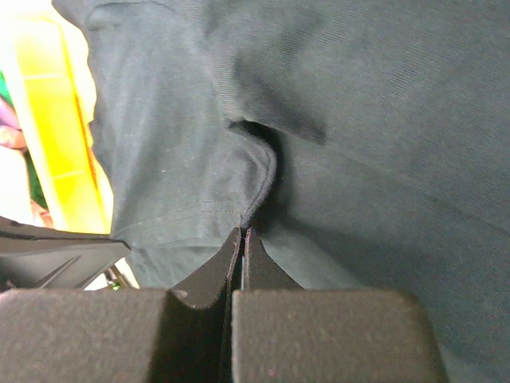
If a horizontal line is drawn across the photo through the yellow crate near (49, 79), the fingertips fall below it.
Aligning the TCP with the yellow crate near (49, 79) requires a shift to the left.
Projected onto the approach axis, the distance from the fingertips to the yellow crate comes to 24.1 centimetres.
